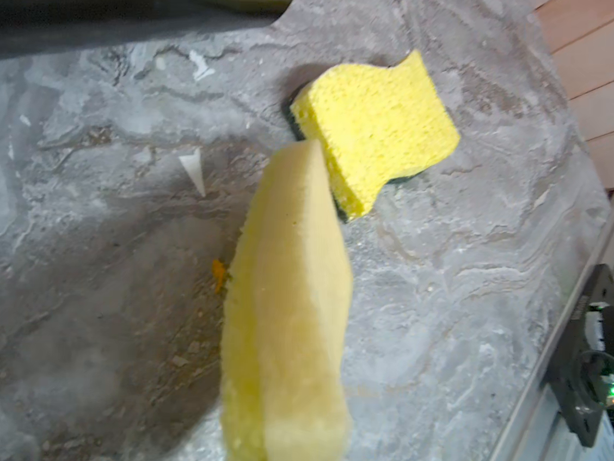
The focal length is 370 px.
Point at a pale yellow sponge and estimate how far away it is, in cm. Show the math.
Position in the image: (374, 113)
Edges: (346, 64), (403, 176)
Apparent size = sqrt((403 - 346)**2 + (176 - 64)**2) = 126 px
Actual size ~ 6.4 cm
Distance = focal length * actual size / apparent size = 370 * 6.4 / 126 = 18.8 cm
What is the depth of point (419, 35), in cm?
28.8
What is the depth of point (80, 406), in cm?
11.9
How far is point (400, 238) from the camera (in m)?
0.226
